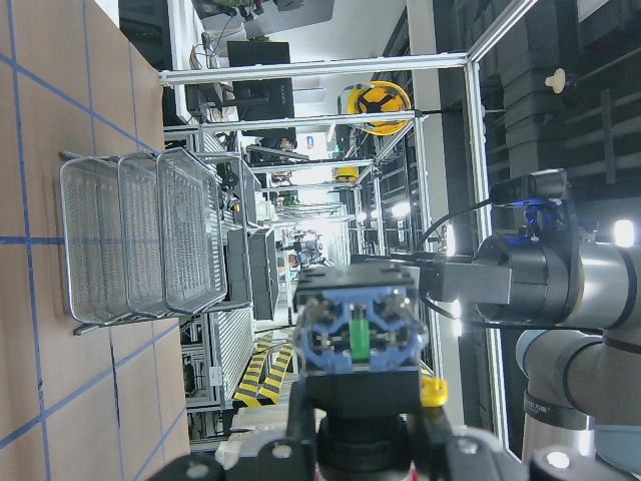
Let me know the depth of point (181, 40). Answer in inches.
78.7 inches
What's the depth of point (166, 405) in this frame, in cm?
116.6 centimetres
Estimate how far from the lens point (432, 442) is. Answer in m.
0.118 metres
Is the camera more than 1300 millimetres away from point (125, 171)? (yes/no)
no
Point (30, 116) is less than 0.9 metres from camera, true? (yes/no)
yes
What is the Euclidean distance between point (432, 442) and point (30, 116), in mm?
735 millimetres
